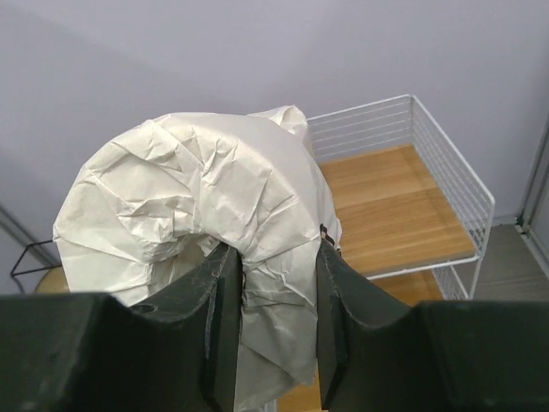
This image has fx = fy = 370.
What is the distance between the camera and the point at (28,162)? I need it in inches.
approximately 30.4 in
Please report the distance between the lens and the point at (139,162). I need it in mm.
approximately 125 mm
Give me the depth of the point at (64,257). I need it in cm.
approximately 13.3 cm
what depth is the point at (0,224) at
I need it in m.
approximately 0.859 m
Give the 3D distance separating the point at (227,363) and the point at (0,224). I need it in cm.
approximately 98.3 cm
